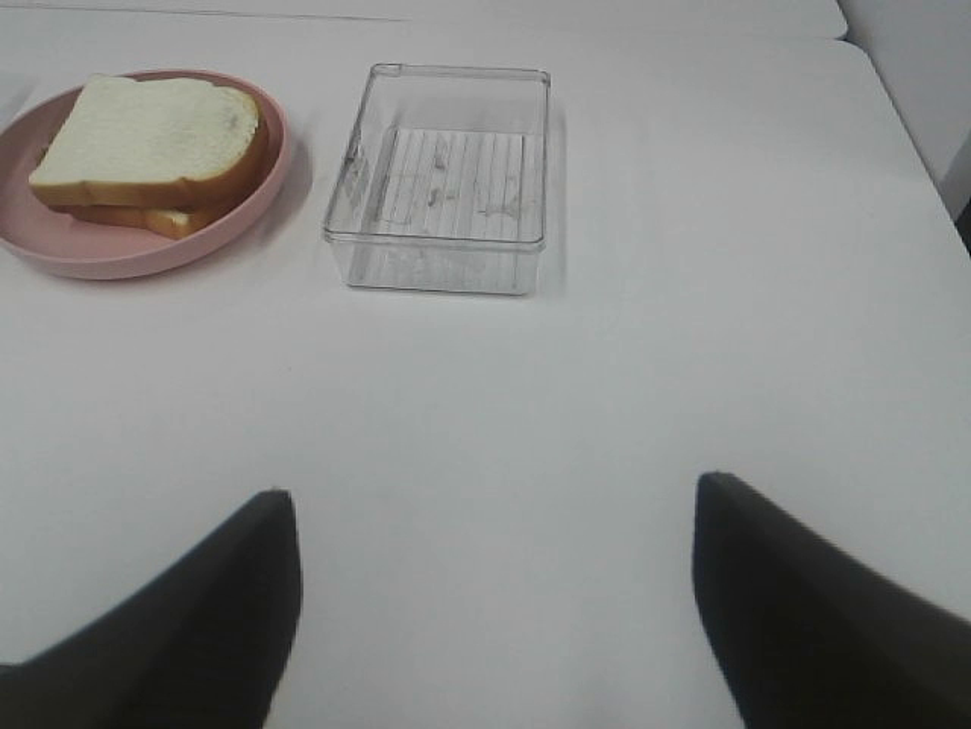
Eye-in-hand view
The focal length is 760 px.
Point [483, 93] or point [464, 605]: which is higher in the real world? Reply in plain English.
Point [483, 93] is higher.
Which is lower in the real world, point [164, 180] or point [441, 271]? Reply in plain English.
It's point [441, 271].
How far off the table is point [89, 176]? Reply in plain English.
It's 0.048 meters up.
